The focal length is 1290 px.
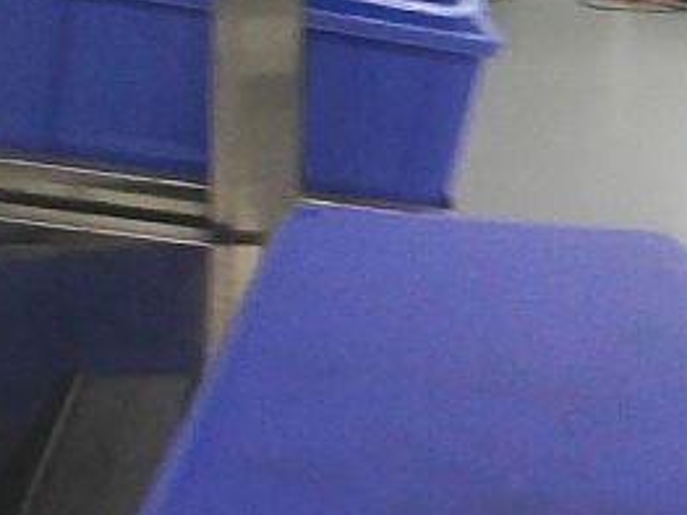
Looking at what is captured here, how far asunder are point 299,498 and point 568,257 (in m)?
0.04

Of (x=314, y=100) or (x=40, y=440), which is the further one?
(x=314, y=100)

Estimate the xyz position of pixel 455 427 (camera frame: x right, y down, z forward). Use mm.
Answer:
(7, 11, 86)

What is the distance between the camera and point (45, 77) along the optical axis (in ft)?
3.24

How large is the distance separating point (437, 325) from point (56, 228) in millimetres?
886

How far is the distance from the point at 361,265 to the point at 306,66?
893 mm

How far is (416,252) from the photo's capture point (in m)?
0.11

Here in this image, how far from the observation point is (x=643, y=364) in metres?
0.10

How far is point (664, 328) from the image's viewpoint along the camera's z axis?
0.10m

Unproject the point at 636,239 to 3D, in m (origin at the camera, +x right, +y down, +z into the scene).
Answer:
(0.027, -0.002, 0.117)

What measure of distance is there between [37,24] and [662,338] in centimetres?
92.4

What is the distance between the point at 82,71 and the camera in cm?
98.6

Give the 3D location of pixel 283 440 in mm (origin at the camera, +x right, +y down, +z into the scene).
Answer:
(-4, 11, 84)

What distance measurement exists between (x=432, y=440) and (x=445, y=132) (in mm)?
938

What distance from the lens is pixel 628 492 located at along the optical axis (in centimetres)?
7.9

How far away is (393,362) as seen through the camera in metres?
0.10

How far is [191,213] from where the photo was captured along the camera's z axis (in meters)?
1.00

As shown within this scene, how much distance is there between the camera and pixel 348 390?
0.09m
